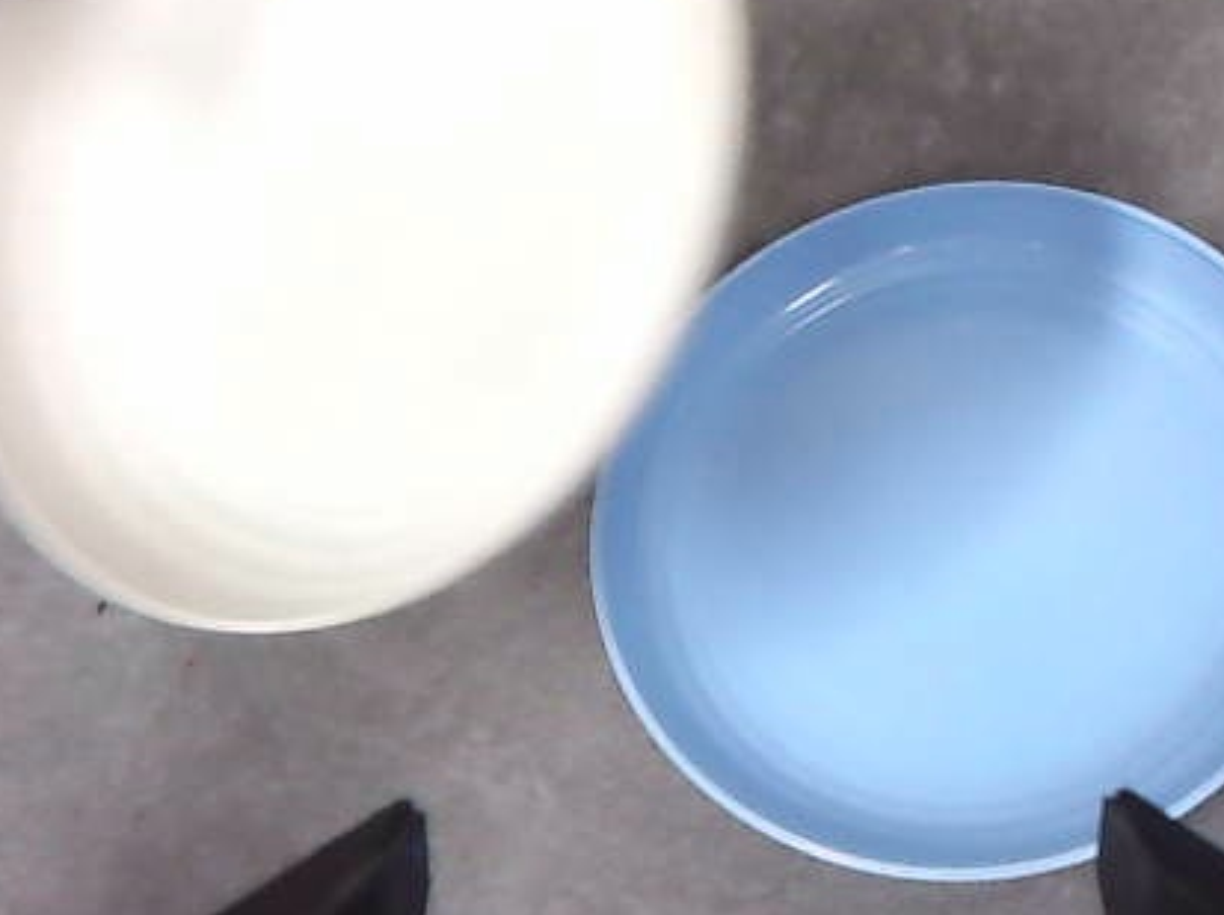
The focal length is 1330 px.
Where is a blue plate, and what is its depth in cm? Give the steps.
Pixel: (976, 525)
Edge pixels: (793, 845), (1172, 227)
Size in the image = sqrt((1172 - 793)**2 + (845 - 227)**2) = 725 px
True size ~ 19.7 cm
Distance = focal length * true size / size in the image = 1330 * 19.7 / 725 = 36.1 cm
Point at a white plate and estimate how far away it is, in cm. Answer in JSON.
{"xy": [339, 214], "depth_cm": 28.1}
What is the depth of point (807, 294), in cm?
40.6
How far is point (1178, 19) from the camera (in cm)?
42.7
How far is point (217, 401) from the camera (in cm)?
29.0
